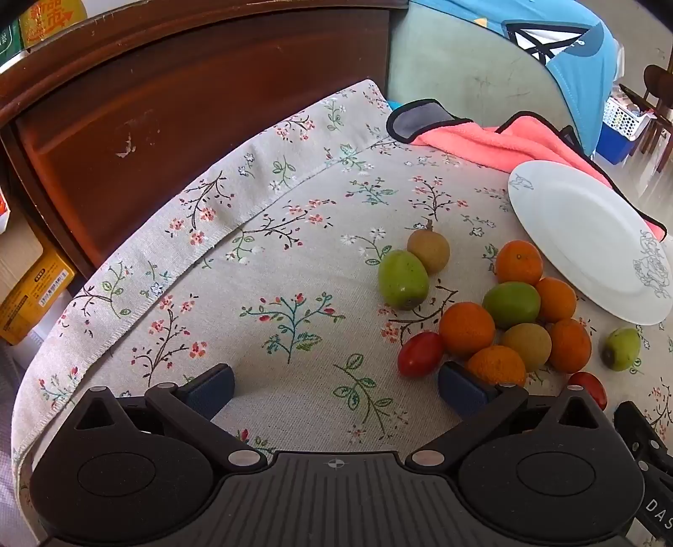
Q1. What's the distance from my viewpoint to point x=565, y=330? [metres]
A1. 0.140

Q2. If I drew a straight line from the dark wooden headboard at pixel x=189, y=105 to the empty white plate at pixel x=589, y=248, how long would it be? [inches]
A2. 13.5

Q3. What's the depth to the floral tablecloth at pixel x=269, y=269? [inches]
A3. 7.7

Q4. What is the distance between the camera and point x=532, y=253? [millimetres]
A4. 171

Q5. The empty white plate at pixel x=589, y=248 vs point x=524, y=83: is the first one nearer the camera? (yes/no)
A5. yes

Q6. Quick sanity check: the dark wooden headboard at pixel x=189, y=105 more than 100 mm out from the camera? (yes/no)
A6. yes

